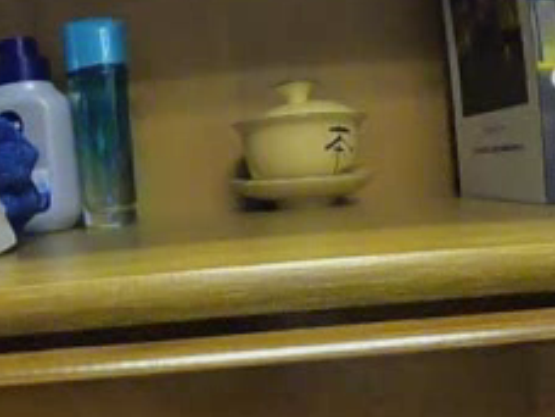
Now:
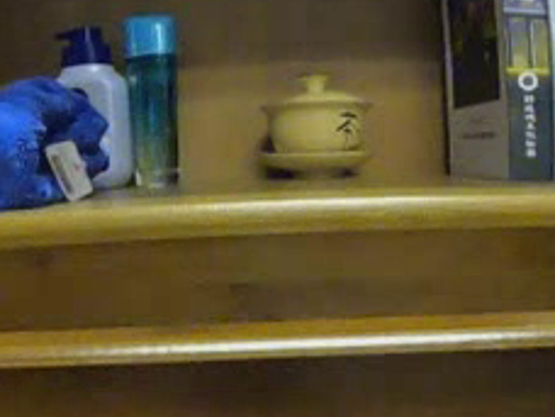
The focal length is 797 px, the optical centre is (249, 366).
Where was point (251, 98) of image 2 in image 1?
[221, 114]
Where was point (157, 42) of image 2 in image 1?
[102, 51]
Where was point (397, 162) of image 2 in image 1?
[399, 184]
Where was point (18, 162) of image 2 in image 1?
out of view
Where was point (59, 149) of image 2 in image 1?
out of view
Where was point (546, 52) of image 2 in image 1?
out of view
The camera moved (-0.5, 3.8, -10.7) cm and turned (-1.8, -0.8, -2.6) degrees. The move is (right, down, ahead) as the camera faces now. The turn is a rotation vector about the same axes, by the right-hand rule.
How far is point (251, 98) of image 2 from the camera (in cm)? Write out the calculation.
In image 1: (221, 114)
Lens distortion: too large to triangulate
Estimated depth ≈ 65.2 cm
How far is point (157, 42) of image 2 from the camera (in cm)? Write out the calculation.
In image 1: (102, 51)
Lens distortion: too large to triangulate
Estimated depth ≈ 55.3 cm
